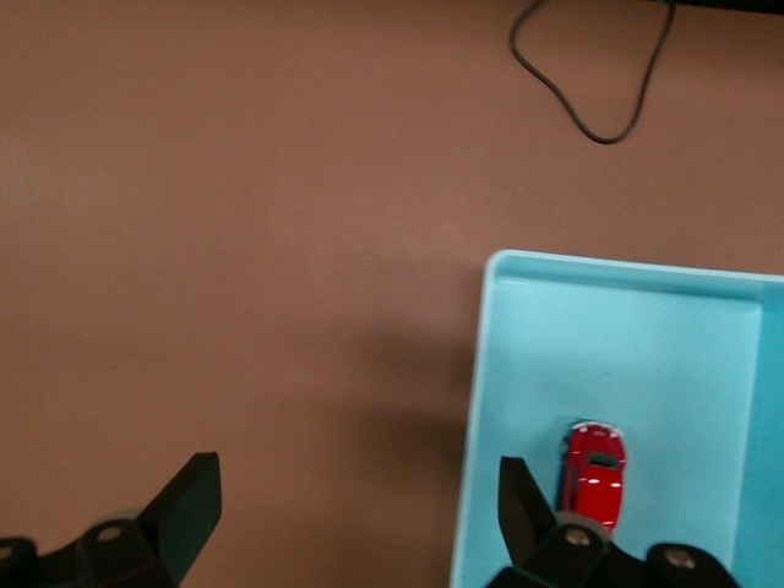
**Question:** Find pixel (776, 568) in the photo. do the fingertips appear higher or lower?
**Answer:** higher

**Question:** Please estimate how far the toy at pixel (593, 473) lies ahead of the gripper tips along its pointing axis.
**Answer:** 183 millimetres

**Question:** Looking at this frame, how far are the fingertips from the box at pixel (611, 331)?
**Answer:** 300 millimetres

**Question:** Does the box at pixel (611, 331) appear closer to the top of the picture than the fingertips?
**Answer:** yes

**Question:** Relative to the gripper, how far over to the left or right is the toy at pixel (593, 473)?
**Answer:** 164 millimetres right

